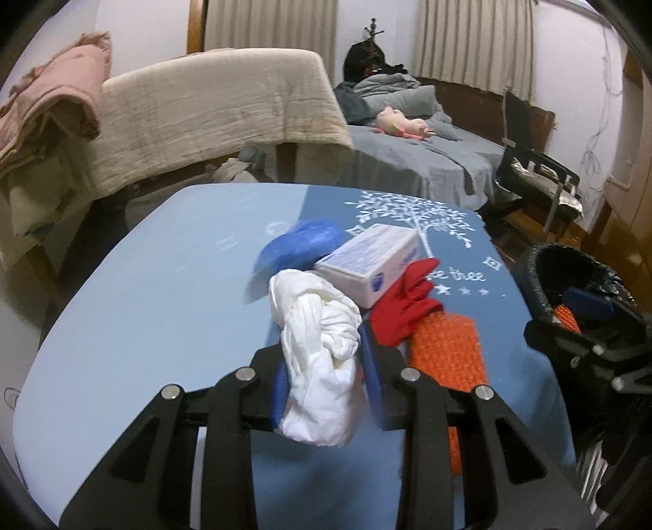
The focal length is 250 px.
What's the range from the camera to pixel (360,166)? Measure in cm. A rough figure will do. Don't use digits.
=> ninety-nine centimetres
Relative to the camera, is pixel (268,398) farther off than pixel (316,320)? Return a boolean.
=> false
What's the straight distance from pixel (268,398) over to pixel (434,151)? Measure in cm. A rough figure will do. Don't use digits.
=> one hundred fourteen centimetres
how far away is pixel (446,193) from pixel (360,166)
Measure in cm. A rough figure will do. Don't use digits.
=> thirty-seven centimetres
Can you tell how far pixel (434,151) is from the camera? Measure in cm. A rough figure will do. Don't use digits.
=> ninety-four centimetres
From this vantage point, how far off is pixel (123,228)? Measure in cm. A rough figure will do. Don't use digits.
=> one hundred twenty-three centimetres
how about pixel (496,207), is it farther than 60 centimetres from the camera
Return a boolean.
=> true
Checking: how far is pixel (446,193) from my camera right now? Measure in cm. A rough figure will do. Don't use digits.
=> ninety-two centimetres
